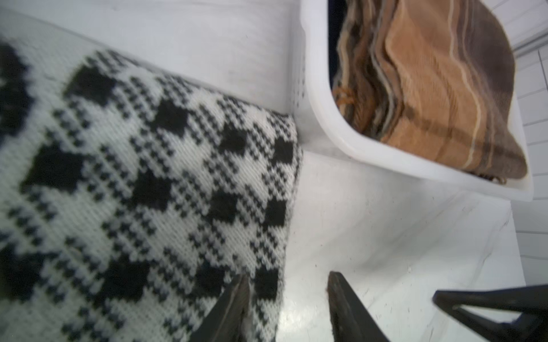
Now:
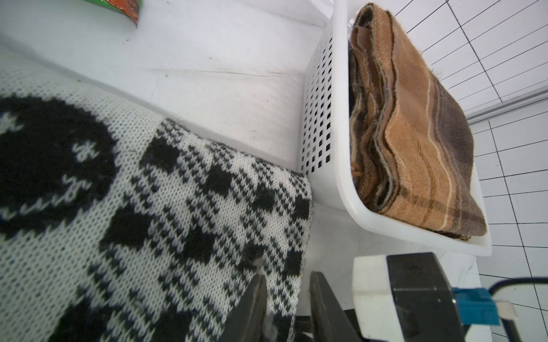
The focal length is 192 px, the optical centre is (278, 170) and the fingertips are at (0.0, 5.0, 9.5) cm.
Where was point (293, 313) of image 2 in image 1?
[279, 266]
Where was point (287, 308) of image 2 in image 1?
[272, 261]
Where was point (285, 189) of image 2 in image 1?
[260, 130]
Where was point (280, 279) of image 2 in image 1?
[260, 230]
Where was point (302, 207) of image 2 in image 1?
[284, 150]
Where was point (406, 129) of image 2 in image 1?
[418, 41]
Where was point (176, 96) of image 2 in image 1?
[128, 31]
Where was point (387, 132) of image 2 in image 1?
[389, 42]
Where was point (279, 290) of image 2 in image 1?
[260, 243]
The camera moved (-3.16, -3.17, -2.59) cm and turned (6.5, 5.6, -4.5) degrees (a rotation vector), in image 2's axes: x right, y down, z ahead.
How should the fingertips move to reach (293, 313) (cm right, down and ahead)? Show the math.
Same point in image 1: (279, 266)
Lens distortion: small
Corrected for the turn = (279, 266) rotated by (-6.5, -5.6, 4.5) degrees = (251, 295)
Disparity in x = 251 - 293 = -42 px
Pixels from centre = 251 - 278 = -27 px
Depth = (focal length · move right - pixels from centre · move ahead) / disparity = (192 · (-3.16) - (-27) · (-2.59)) / (-42) = (-606.72 - 69.93) / (-42) = -676.65 / (-42) = 16.1 cm
Right of the camera ≈ 1.2 cm
Down from the camera ≈ 11.3 cm
From the fingertips = (right, down, depth) - fingertips = (1.2, 11.3, 16.1) - (0.0, 5.0, 9.5) = (1.2, 6.3, 6.6) cm
Between the fingers? no
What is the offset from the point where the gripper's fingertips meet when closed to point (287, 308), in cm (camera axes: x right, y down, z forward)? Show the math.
Same point in image 1: (272, 261)
Lens distortion: small
Corrected for the turn = (272, 261) rotated by (-6.5, -5.6, 4.5) degrees = (244, 289)
Disparity in x = 244 - 287 = -43 px
Pixels from centre = 244 - 278 = -34 px
Depth = (focal length · move right - pixels from centre · move ahead) / disparity = (192 · (-3.16) - (-34) · (-2.59)) / (-43) = (-606.72 - 88.06) / (-43) = -694.78 / (-43) = 16.2 cm
Right of the camera ≈ 0.8 cm
Down from the camera ≈ 11.0 cm
From the fingertips = (right, down, depth) - fingertips = (0.8, 11.0, 16.2) - (0.0, 5.0, 9.5) = (0.8, 6.0, 6.7) cm
Between the fingers? no
